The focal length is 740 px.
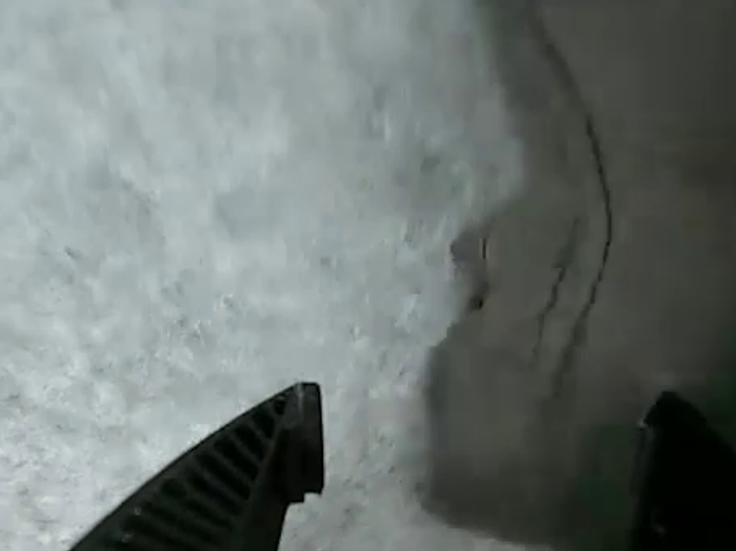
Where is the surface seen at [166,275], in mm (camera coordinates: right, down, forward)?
(-52, 0, 188)

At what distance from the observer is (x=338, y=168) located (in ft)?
0.603

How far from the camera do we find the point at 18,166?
0.598ft

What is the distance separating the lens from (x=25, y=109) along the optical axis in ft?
0.590

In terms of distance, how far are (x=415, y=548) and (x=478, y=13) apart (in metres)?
0.140

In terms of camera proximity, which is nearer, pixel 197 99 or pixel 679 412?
pixel 679 412

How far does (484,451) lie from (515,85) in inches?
3.73

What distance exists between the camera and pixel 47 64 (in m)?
0.178

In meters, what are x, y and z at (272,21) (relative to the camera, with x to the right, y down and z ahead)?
(-0.023, -0.061, 0.177)

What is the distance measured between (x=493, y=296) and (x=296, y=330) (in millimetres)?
51

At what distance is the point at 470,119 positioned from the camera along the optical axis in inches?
7.22

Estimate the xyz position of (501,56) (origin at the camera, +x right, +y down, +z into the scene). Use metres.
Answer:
(0.032, -0.053, 0.181)

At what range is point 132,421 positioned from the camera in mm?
195

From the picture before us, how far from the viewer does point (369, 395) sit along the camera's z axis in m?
0.195

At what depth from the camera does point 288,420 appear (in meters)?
0.120

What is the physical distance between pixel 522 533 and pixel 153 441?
10.3 cm

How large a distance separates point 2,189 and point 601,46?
5.93 inches

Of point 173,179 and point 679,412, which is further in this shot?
point 173,179

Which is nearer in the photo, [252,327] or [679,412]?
[679,412]

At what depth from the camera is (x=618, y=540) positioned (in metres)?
0.202
